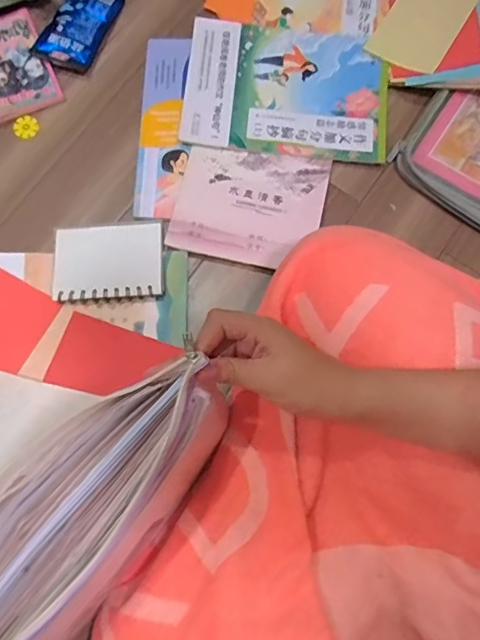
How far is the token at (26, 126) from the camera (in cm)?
63.6
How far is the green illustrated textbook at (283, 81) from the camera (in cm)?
63.0
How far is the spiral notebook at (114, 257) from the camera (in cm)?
57.5
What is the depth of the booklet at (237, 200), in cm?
59.9
